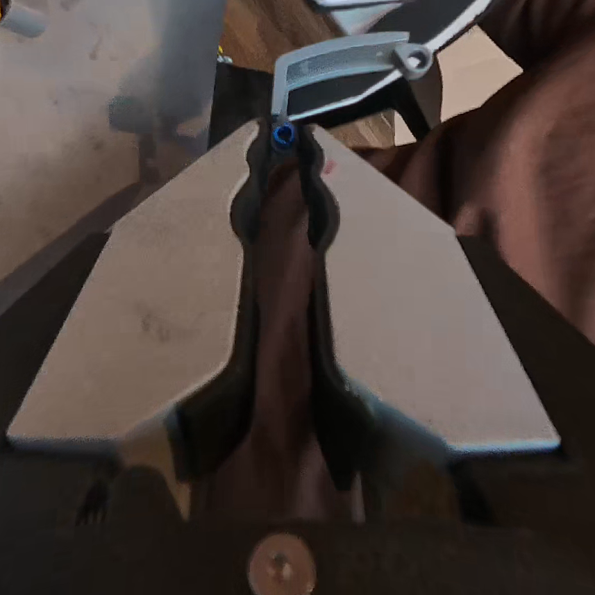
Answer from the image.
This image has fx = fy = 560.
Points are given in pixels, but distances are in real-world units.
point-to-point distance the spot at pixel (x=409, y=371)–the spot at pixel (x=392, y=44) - 10cm.
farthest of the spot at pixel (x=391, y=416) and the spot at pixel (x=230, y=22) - The spot at pixel (x=230, y=22).
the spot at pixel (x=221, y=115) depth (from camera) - 32cm.
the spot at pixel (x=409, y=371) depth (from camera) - 8cm.
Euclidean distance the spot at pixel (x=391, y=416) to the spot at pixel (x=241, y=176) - 6cm.
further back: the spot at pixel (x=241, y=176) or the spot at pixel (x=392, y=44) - The spot at pixel (x=392, y=44).
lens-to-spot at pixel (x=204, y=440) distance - 8cm.
